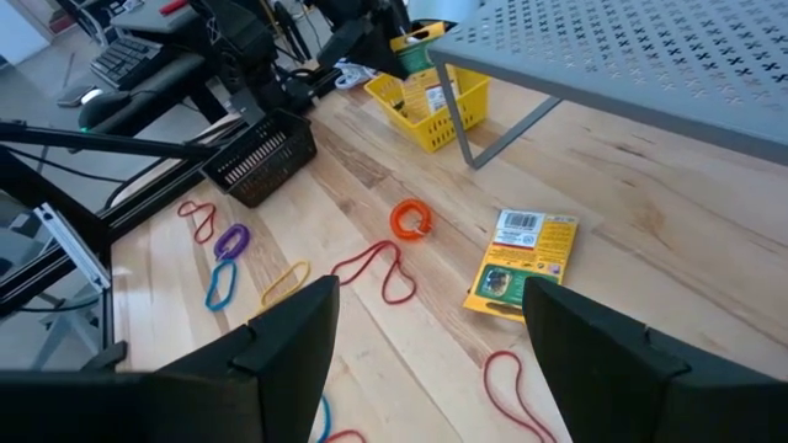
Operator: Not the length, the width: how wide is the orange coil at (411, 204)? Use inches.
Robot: roughly 1.9 inches
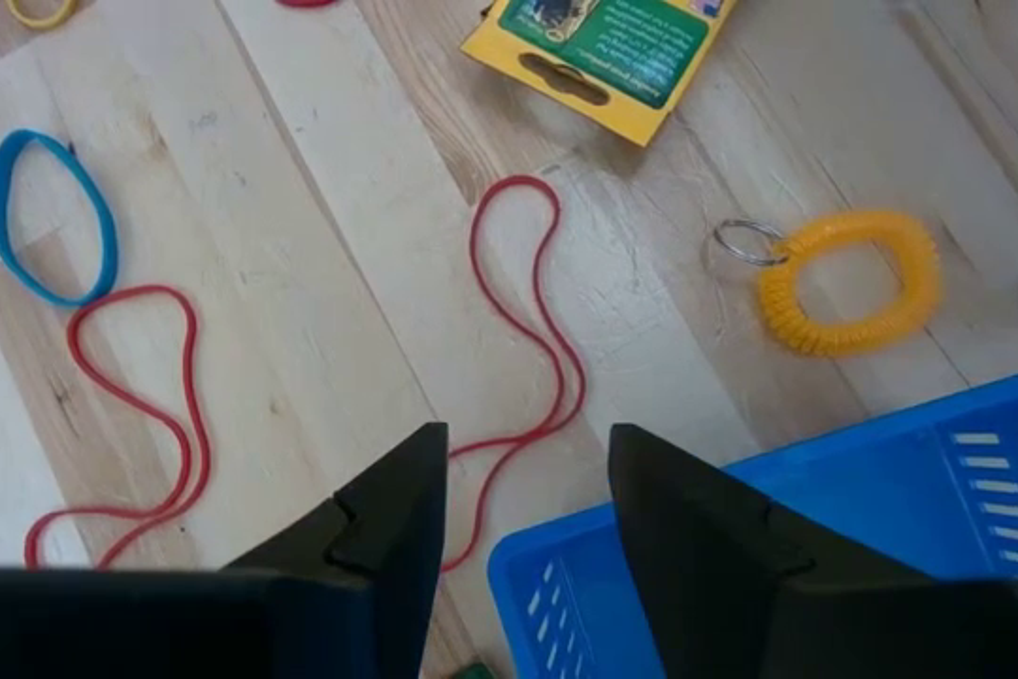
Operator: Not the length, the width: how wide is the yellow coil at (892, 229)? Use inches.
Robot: roughly 2.2 inches
